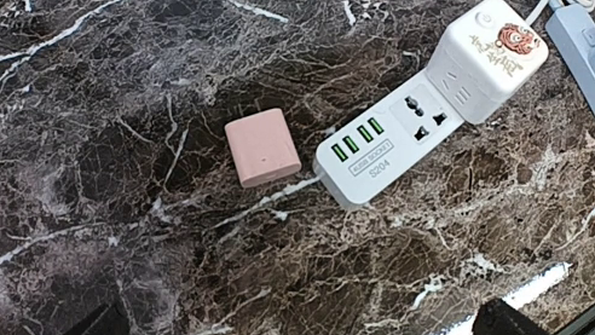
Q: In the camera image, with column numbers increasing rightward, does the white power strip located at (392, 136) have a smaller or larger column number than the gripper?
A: Larger
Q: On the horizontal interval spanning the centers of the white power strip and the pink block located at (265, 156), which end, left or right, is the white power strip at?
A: Right
